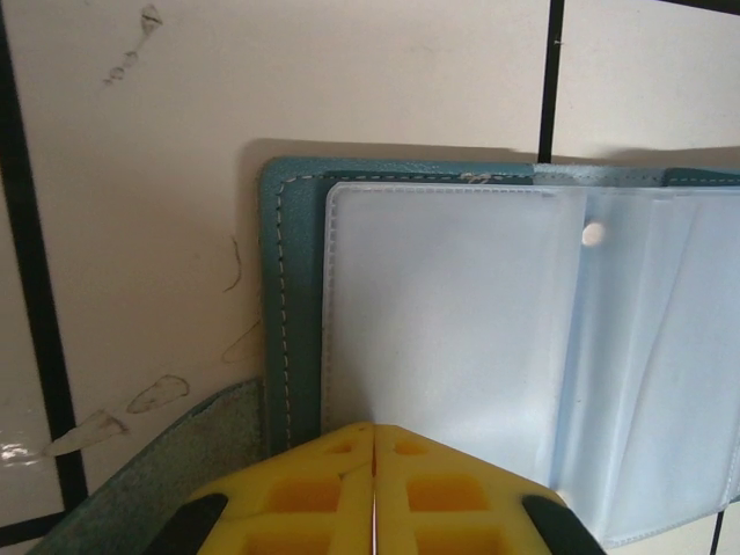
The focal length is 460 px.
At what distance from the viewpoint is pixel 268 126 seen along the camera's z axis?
0.079 meters

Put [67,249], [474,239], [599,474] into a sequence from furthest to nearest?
[599,474], [474,239], [67,249]

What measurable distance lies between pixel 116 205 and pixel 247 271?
2.4 centimetres

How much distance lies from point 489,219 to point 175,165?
0.060m

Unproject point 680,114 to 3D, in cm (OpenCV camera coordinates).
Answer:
(8.0, -4.2, 11.8)

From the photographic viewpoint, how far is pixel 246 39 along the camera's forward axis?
0.245 feet

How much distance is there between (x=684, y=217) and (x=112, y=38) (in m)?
0.126

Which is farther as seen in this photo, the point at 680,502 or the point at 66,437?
the point at 680,502

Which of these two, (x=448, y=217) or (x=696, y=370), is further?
(x=696, y=370)

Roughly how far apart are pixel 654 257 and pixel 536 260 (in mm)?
34

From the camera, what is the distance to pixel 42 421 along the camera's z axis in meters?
0.075

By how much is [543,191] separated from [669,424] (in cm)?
8.2

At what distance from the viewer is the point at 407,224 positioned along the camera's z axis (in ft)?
0.288

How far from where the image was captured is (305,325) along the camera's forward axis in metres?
0.085

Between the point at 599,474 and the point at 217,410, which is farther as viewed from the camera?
the point at 599,474

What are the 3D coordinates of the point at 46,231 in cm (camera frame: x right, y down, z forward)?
(-5.0, -0.7, 7.0)

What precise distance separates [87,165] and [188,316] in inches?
1.14

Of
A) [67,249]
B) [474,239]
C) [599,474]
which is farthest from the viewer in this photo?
[599,474]

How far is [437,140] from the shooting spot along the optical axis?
0.092 meters

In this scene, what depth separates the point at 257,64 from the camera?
0.076 meters

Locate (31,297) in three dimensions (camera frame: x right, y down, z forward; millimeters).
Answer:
(-53, 3, 71)

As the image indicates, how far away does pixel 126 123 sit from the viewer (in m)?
0.071

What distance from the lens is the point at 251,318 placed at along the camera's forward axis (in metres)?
0.085
